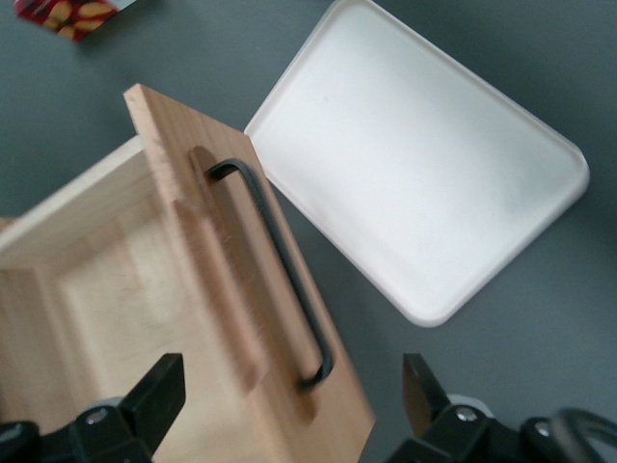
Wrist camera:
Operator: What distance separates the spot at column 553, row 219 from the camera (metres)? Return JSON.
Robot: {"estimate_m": 0.42}
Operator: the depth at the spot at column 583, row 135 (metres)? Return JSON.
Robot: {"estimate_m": 0.41}
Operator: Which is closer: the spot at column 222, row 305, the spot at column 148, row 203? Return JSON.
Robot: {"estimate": "spot at column 222, row 305"}
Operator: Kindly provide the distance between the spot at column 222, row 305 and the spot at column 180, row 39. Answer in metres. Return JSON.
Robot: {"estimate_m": 0.55}
